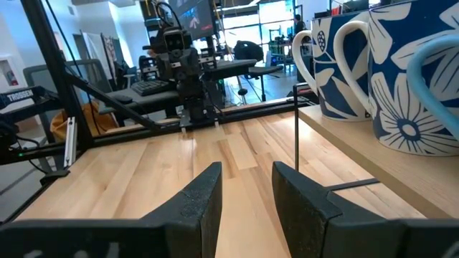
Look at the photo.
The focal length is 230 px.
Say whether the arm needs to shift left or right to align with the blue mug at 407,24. right
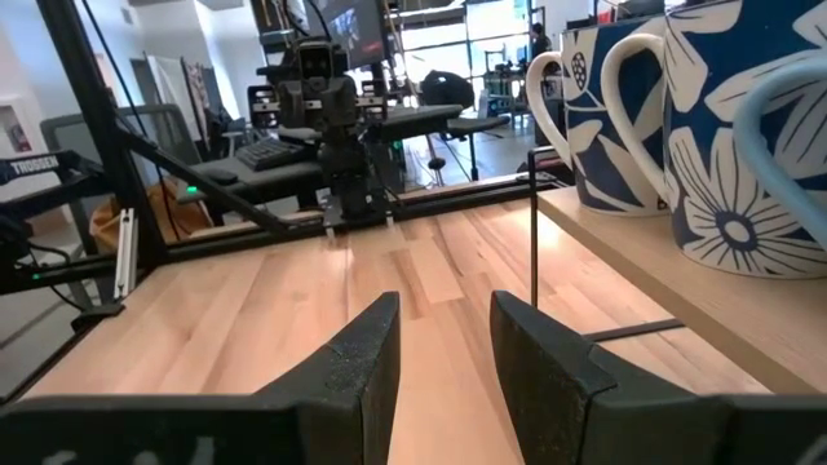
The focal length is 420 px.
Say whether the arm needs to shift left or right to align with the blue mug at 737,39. right
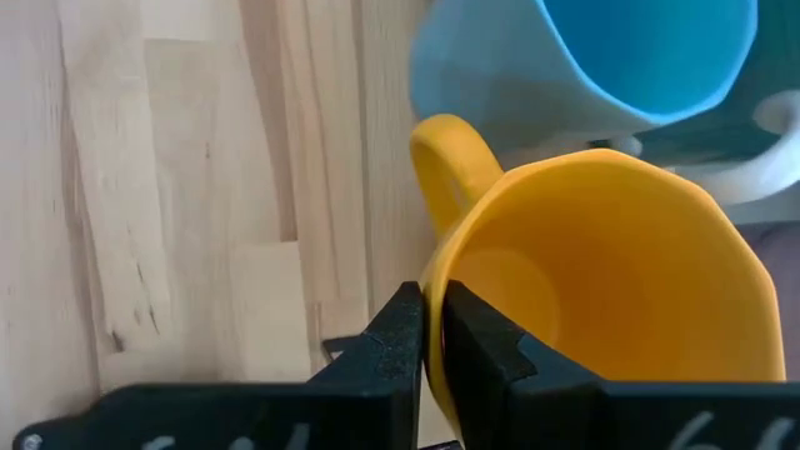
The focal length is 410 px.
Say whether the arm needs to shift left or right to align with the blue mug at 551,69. right
